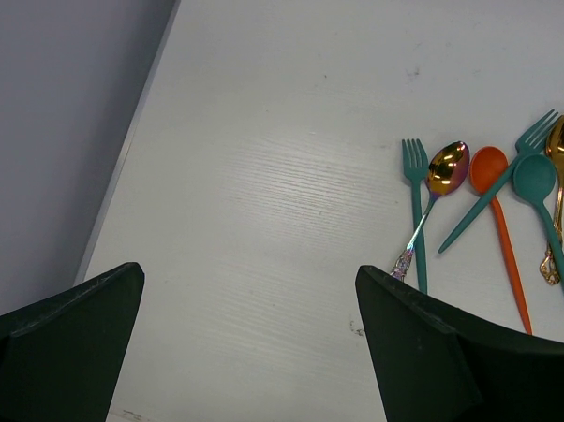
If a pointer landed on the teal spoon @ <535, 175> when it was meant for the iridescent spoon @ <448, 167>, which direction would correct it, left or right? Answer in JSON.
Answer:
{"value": "left"}
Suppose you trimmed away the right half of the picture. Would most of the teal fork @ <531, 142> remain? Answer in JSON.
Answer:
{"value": "no"}
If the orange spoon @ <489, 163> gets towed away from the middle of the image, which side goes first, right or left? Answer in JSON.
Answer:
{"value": "right"}
